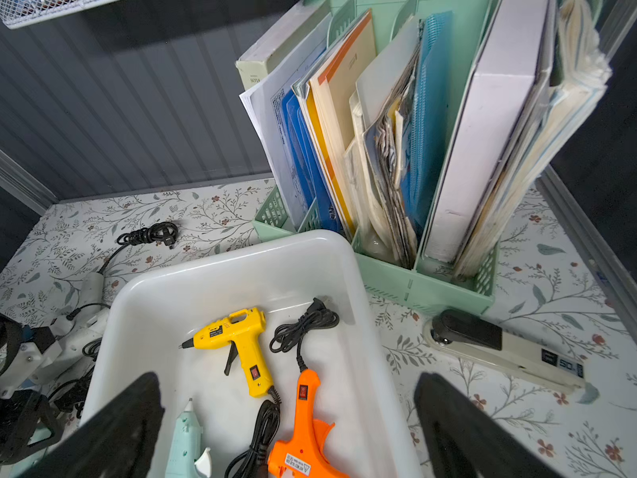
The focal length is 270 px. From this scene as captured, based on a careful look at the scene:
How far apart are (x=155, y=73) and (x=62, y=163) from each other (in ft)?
1.28

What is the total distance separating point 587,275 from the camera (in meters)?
0.41

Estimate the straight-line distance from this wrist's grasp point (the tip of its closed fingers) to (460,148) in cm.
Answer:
27.2

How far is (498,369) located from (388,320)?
134 mm

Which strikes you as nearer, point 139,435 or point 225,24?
point 139,435

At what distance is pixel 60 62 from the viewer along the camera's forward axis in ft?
1.47

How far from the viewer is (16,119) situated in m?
0.53

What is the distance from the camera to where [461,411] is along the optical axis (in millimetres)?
79

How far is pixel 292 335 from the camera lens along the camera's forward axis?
382 millimetres

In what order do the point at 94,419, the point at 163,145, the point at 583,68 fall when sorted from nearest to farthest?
the point at 94,419 < the point at 583,68 < the point at 163,145

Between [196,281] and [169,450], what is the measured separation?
20.5 centimetres

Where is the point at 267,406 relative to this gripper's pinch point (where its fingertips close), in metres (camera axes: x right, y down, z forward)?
(-0.057, 0.146, 0.238)

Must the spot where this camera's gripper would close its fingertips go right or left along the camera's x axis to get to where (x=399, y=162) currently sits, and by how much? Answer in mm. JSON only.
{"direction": "right", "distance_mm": 91}

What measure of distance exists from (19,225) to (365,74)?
3.086 feet

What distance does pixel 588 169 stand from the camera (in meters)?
0.49

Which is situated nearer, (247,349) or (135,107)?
(247,349)

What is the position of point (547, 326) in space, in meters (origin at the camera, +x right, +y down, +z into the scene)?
(0.293, 0.104, 0.379)

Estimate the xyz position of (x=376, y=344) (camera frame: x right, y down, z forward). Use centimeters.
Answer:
(5.4, 9.4, 26.5)

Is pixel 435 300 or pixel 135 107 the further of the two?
pixel 135 107

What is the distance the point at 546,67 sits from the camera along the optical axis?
0.21m

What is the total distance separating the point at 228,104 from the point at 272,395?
0.49 meters

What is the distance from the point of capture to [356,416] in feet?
1.10

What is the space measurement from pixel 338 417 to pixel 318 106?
1.141 ft

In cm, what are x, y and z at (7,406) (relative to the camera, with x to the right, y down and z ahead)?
(-36.8, 18.5, 28.2)

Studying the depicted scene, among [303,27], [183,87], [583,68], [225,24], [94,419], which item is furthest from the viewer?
[183,87]

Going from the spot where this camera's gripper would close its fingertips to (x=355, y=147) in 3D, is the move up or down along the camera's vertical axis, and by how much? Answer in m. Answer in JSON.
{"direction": "up", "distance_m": 0.141}

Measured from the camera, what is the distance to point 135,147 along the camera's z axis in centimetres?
59.5
